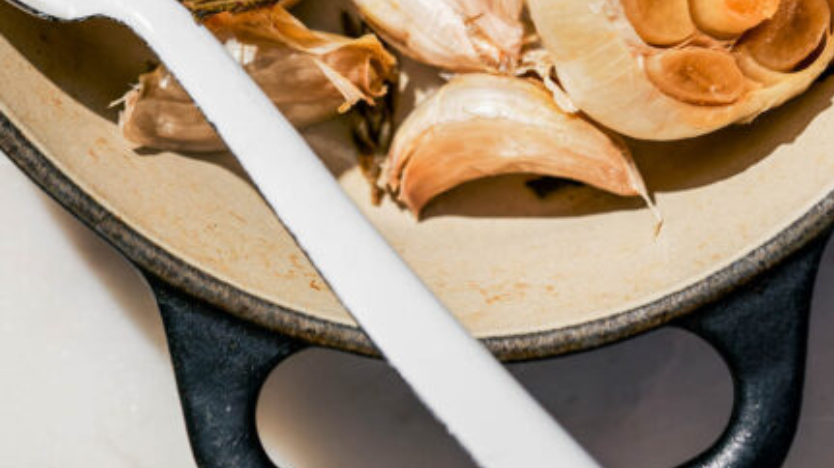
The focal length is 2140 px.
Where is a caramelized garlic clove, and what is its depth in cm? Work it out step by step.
Pixel: (500, 142)
Endpoints: (393, 138), (624, 146)
Apparent span = sqrt((624 - 393)^2 + (146 - 138)^2) = 231 px
Real span ≈ 3.3 cm
Distance = focal length * real span / apparent span = 2140 * 3.3 / 231 = 30.6 cm
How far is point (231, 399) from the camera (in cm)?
28.5
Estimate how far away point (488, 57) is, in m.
0.312
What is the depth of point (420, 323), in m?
0.268
